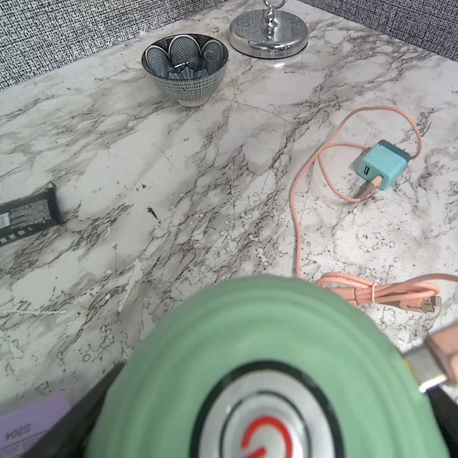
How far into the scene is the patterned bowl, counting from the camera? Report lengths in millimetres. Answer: 430 mm.
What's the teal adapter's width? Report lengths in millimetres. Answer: Somewhere near 46 mm.
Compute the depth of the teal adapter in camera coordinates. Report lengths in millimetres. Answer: That's 324 mm.
